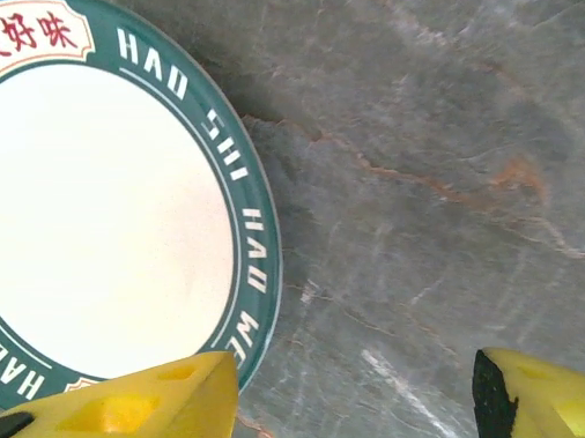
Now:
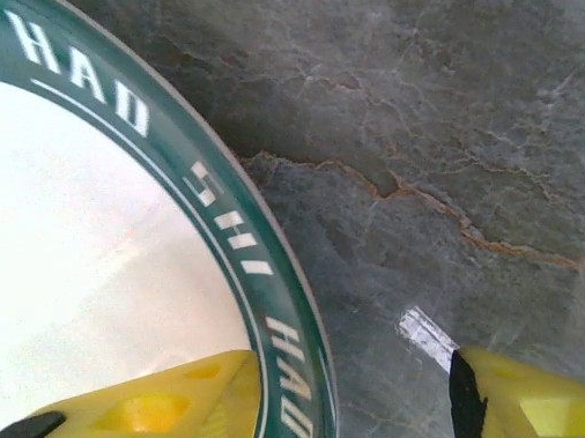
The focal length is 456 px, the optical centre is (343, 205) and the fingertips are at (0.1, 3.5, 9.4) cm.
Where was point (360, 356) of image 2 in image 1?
[301, 248]
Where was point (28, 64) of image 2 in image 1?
[120, 59]
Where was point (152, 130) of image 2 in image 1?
[187, 94]
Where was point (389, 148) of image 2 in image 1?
[317, 112]
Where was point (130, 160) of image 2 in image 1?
[168, 113]
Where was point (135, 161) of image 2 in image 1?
[172, 114]
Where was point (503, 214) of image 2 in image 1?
[379, 150]
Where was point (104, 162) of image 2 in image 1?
[152, 118]
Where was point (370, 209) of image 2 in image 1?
[307, 149]
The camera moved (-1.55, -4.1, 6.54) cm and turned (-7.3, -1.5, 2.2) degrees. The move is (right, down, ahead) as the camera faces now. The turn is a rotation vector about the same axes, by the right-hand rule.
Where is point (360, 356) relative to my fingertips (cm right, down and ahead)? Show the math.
In image 1: (301, 248)
Lens distortion: small
With the camera's turn undone = (301, 248) rotated by (7.3, 1.5, -2.2) degrees = (314, 191)
Shift in y = 191 - 356 = -165 px
Pixels from centre = 191 - 205 = -14 px
Depth = (focal length × move down - pixels from centre × move ahead) / shift = (456 × (-4.1) - (-14) × 6.54) / (-165) = (-1869.6 - (-91.56)) / (-165) = -1778.04 / (-165) = 10.8 cm
Right of the camera = (x - centre x) × depth / focal length = (360 - 343) × 10.8 / 456 = 0.4 cm
Down from the camera = (y - centre y) × depth / focal length = (356 - 205) × 10.8 / 456 = 3.6 cm
Offset = (right, down, depth) - fingertips = (0.4, 3.6, 10.8) - (0.1, 3.5, 9.4) = (0.3, 0.1, 1.4) cm
Would closing now pinch that exact spot? maybe
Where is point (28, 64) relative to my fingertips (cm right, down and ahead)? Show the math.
In image 1: (120, 59)
Lens distortion: small
With the camera's turn undone = (120, 59) rotated by (7.3, 1.5, -2.2) degrees = (117, 3)
Shift in x = 117 - 28 = 89 px
Pixels from centre = 117 - 343 = -226 px
Depth = (focal length × move right - pixels from centre × move ahead) / shift = (456 × (-1.55) - (-226) × 6.54) / 89 = (-706.8 - (-1478.04)) / 89 = 771.24 / 89 = 8.7 cm
Right of the camera = (x - centre x) × depth / focal length = (28 - 343) × 8.7 / 456 = -6.0 cm
Down from the camera = (y - centre y) × depth / focal length = (64 - 205) × 8.7 / 456 = -2.7 cm
Offset = (right, down, depth) - fingertips = (-6.0, -2.7, 8.7) - (0.1, 3.5, 9.4) = (-6.1, -6.2, -0.7) cm
Would closing now pinch that exact spot? no
